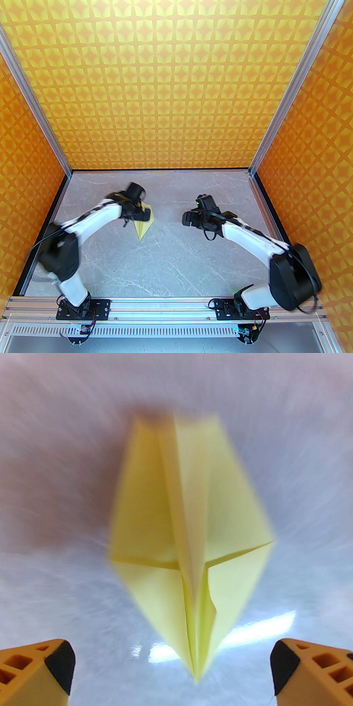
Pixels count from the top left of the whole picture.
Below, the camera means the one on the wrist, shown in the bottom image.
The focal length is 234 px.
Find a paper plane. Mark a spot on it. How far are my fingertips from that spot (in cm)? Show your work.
Where the fingertips would meet: at (153, 644), depth ≈ 9.2 cm
Paper plane: at (187, 518), depth ≈ 16.2 cm
Ahead = object depth - fingertip depth = 16.2 - 9.2 = 7.0 cm
Right of the fingertips ≈ 2.0 cm
Down from the fingertips ≈ -5.9 cm
Distance = √(ahead² + right² + down²) = √(7.0² + 2.0² + (-5.9)²) = 9.4 cm
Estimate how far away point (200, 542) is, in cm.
16.3
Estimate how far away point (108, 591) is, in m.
0.166
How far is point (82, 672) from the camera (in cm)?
17.3
